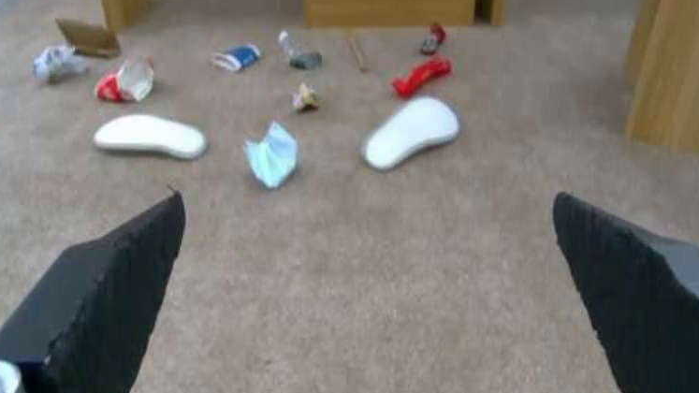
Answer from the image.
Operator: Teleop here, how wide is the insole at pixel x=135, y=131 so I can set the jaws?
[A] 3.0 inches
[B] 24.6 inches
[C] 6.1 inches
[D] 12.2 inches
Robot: A
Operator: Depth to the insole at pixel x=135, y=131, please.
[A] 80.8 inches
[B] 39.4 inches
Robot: B
